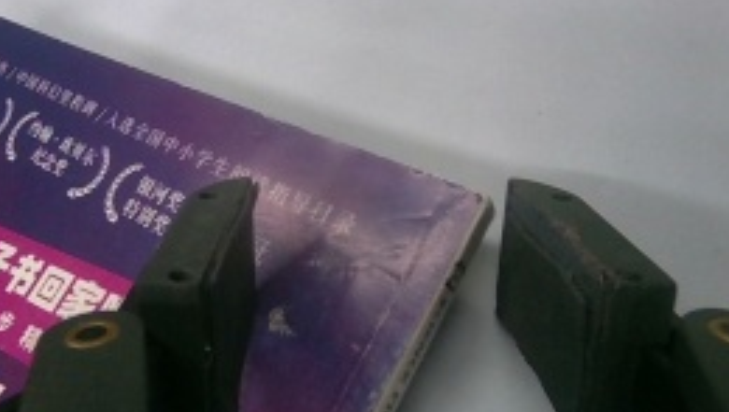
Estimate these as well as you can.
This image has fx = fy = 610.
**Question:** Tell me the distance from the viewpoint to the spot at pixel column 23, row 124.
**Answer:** It's about 14.7 cm away.

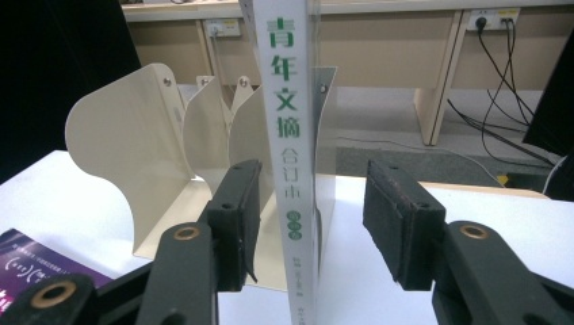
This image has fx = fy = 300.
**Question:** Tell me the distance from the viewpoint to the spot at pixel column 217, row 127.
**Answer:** It's about 34.6 cm away.

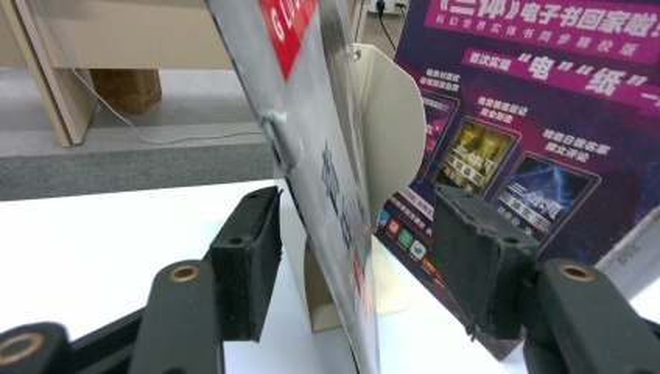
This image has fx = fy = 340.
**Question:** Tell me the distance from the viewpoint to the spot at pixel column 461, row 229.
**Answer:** It's about 8.7 cm away.

